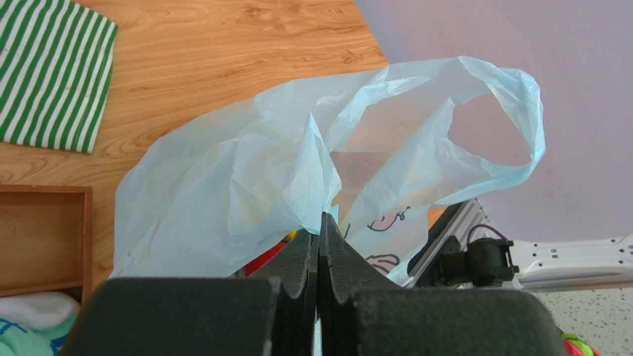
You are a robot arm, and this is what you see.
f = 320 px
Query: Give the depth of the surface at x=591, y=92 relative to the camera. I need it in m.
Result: The surface at x=591, y=92 lies at roughly 0.650 meters from the camera.
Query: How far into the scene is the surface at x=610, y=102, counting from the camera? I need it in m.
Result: Looking through the camera, the surface at x=610, y=102 is about 0.638 meters away.
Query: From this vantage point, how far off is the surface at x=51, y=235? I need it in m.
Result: From the lens, the surface at x=51, y=235 is about 0.313 meters away.
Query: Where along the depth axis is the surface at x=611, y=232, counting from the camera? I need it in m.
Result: The depth of the surface at x=611, y=232 is 0.729 meters.
